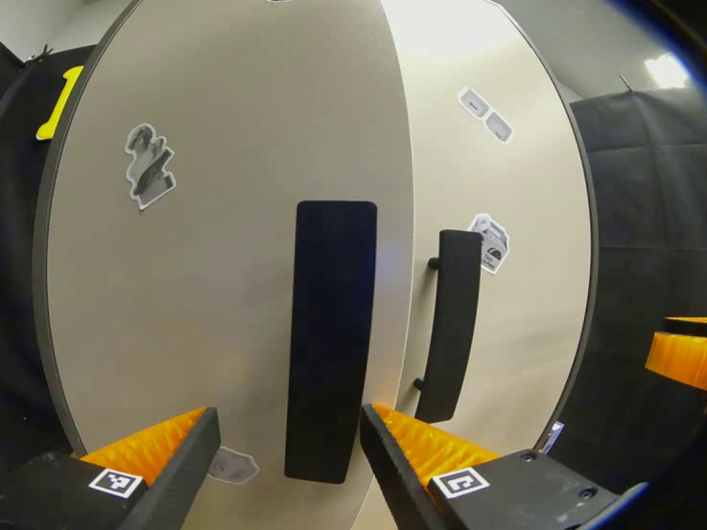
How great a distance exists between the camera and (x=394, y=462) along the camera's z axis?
0.284 feet

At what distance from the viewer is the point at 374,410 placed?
0.432 feet

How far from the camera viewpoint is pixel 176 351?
142 mm

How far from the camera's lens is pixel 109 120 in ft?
0.460

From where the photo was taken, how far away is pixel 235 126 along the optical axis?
0.139 metres

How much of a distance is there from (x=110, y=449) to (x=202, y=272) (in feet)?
0.351

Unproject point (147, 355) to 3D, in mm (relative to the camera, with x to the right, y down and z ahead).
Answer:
(-118, 62, 143)

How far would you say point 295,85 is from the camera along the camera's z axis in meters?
0.139

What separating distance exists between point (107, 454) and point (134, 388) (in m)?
0.097

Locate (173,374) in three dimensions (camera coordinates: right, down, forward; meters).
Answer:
(-0.100, 0.073, 0.143)

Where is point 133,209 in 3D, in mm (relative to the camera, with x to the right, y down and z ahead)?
(-124, -38, 141)

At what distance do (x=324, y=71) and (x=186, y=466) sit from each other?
22.1 cm

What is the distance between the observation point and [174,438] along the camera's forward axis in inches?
3.54

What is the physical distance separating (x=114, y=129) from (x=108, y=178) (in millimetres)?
43

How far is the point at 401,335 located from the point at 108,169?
8.11 inches

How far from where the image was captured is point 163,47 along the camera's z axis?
0.140 meters

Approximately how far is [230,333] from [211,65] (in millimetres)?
186

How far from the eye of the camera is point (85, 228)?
14.1 centimetres
